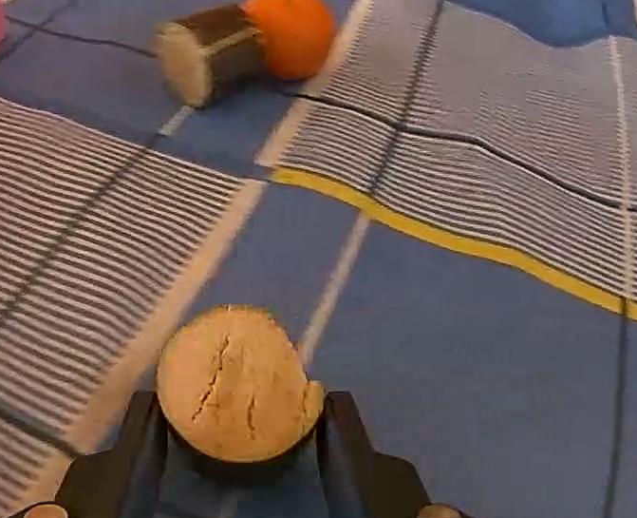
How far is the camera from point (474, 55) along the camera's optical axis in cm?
25.2

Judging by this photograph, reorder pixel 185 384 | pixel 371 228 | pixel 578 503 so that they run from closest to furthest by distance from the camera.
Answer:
pixel 185 384 < pixel 578 503 < pixel 371 228

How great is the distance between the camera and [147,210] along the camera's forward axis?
0.583 feet

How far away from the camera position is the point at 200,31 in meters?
0.19

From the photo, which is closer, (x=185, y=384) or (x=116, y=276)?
(x=185, y=384)

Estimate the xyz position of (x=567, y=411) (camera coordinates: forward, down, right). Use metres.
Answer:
(0.150, 0.042, 0.071)

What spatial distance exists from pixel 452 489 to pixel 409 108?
14.6 cm

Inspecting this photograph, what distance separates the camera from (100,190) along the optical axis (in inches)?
7.08

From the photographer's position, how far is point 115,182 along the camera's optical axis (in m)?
0.18

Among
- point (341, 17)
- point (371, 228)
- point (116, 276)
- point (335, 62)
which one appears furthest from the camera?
point (341, 17)

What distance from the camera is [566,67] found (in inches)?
10.17

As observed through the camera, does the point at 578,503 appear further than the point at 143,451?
Yes

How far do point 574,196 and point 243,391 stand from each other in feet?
0.50

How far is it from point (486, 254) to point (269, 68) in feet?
0.35

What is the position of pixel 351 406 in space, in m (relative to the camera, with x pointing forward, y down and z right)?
(0.114, 0.029, 0.007)

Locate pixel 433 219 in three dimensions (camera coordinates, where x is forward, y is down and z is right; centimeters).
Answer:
(19.0, -1.3, 3.8)

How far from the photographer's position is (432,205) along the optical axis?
0.19 meters

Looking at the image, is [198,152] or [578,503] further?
[198,152]

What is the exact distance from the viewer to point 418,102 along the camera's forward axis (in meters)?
0.23

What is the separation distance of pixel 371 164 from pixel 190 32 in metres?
0.08

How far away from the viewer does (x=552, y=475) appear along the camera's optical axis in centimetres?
13.7

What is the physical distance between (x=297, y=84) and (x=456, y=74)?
7.1 centimetres

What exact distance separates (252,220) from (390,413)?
2.89 inches
